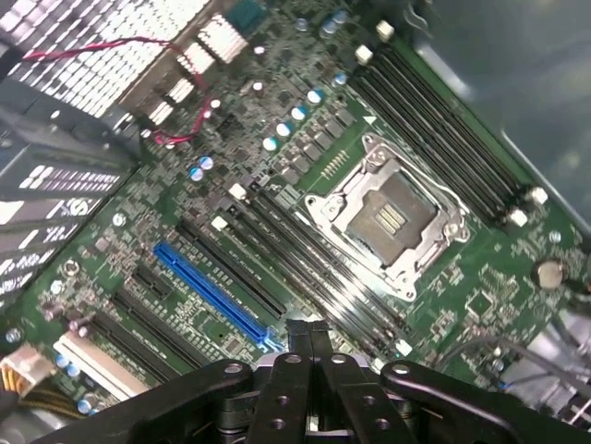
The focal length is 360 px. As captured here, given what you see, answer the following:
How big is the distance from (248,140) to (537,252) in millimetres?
220

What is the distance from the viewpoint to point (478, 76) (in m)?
0.222

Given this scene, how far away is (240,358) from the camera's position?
24.6cm

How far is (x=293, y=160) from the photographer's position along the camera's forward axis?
0.236 meters

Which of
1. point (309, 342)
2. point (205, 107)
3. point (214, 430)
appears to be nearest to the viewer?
point (214, 430)

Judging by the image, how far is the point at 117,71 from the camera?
0.562 ft

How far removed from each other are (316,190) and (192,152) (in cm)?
8.4

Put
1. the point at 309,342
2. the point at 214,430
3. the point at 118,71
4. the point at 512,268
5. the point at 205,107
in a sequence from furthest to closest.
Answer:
1. the point at 512,268
2. the point at 205,107
3. the point at 118,71
4. the point at 309,342
5. the point at 214,430

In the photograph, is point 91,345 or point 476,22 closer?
point 476,22

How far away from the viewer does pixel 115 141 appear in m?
0.214

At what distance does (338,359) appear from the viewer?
0.113 meters

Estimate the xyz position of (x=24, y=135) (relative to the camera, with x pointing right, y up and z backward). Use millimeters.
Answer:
(-92, 31, -123)

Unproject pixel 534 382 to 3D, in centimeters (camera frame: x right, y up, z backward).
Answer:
(18.7, -12.2, -28.0)

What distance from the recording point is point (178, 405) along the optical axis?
8.4 centimetres

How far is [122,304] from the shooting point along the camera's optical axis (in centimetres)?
22.6

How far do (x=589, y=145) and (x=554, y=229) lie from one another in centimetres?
8.4

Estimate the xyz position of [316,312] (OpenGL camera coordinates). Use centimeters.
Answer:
(1.5, -5.8, -24.7)

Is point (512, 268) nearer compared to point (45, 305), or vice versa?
point (45, 305)

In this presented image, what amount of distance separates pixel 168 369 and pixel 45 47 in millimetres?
197

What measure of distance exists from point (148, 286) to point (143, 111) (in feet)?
0.347

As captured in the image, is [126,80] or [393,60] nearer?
[126,80]

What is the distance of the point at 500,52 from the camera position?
0.192 meters

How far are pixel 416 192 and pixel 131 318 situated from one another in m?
0.205
